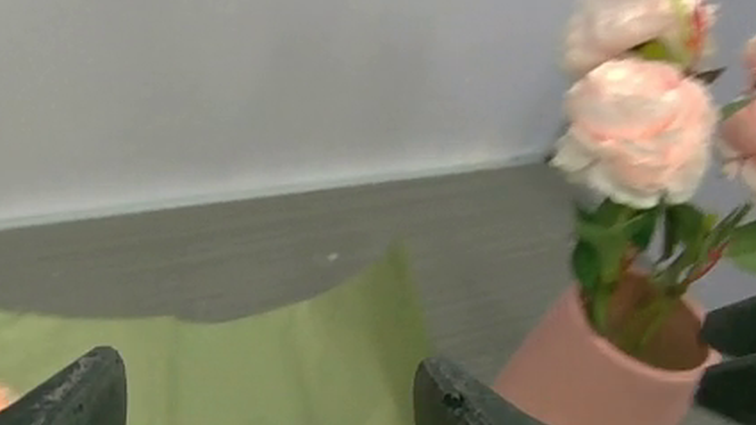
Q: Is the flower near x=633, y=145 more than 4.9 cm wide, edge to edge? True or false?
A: True.
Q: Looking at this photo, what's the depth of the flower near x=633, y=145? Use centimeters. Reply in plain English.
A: The flower near x=633, y=145 sits 35.0 cm from the camera.
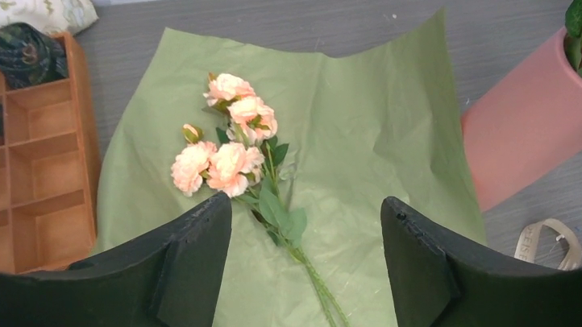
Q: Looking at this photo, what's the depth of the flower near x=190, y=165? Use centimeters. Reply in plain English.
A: The flower near x=190, y=165 sits 44.2 cm from the camera.
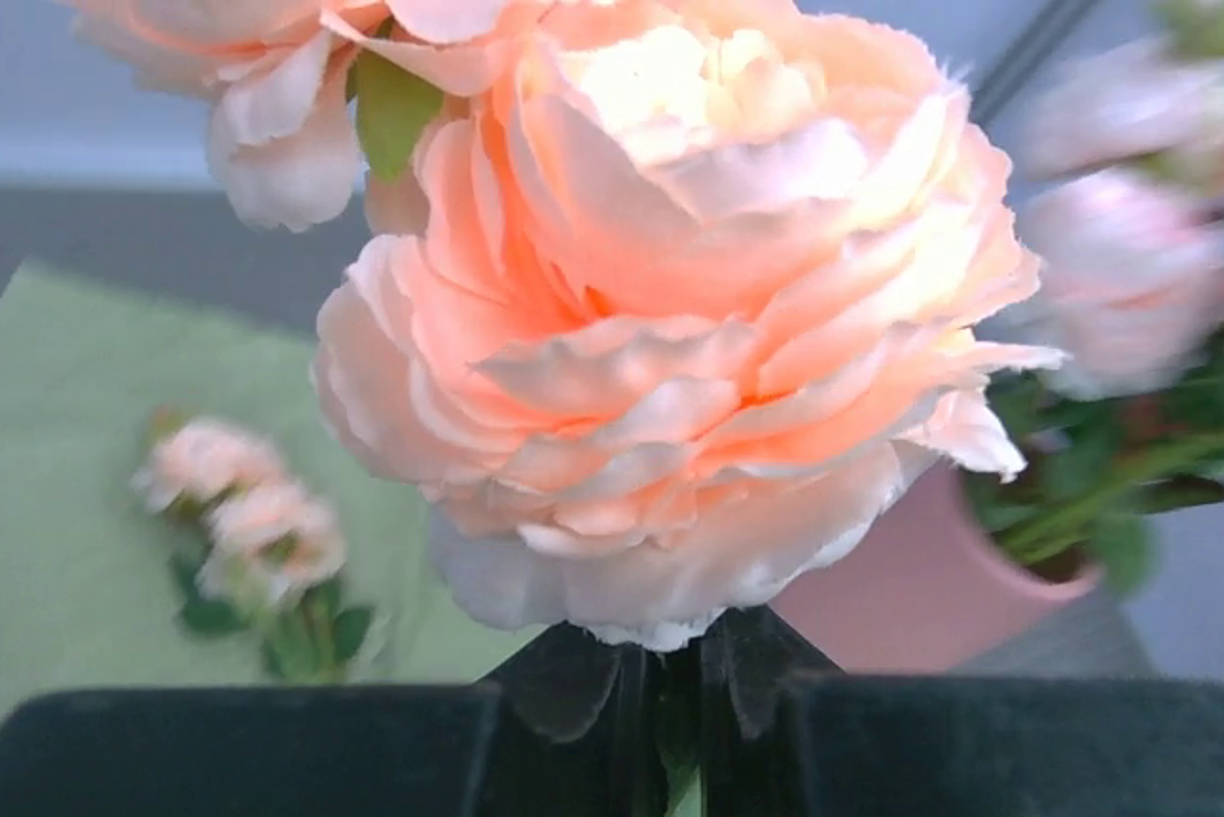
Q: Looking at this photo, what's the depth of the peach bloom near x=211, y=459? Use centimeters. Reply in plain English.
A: The peach bloom near x=211, y=459 sits 43.0 cm from the camera.
